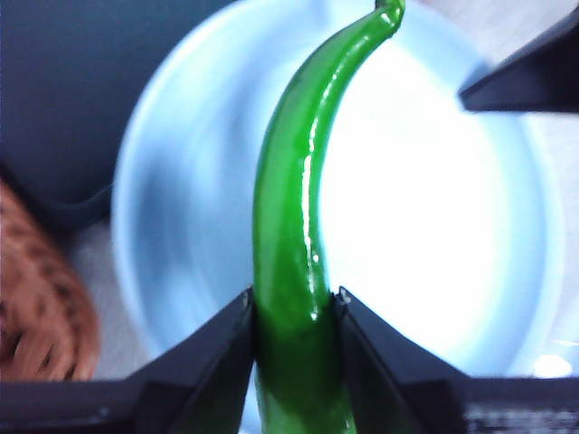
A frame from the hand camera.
The distance between the lens and the pepper at (298, 227) is 112 mm.
The distance separating pixel (346, 419) and the plate at (434, 254) is roughly 164 mm.
The depth of the plate at (434, 254) exceeds that of pixel (323, 320) by 109 mm.
Between pixel (456, 202) and pixel (96, 354), the one more in the foreground is pixel (96, 354).
The distance separating the pepper at (298, 227) and pixel (20, 236) is roughly 129 mm.
Pixel (346, 419) sits 65 mm from the camera.
The picture puts pixel (45, 344) at a depth of 174 mm.
The depth at pixel (20, 236) is 170 mm.
